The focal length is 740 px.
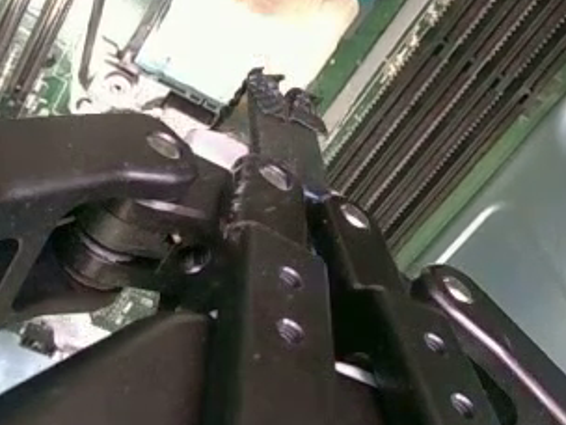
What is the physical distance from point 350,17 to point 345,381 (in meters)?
0.121

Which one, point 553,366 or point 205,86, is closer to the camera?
point 553,366

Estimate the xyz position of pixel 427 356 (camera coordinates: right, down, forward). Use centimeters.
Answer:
(1.8, 1.8, 9.4)

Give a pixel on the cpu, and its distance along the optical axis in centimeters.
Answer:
(248, 6), 18.6 centimeters

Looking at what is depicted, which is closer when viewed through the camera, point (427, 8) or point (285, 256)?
point (285, 256)

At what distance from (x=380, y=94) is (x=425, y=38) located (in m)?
0.020

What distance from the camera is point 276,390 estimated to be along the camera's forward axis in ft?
0.241

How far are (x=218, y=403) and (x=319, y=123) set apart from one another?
0.095 m

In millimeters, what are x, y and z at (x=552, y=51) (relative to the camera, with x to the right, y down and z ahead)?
(74, -45, 208)

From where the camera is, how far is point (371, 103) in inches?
8.41

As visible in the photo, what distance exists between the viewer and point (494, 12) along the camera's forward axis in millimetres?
200

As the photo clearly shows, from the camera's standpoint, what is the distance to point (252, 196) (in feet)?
0.384

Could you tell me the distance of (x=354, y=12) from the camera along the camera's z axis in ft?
0.624

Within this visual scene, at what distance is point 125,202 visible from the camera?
10.4cm

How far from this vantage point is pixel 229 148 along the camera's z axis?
0.456 feet

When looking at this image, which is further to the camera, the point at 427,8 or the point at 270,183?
the point at 427,8

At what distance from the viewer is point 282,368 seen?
0.077 metres

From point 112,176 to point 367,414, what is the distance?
0.045 m
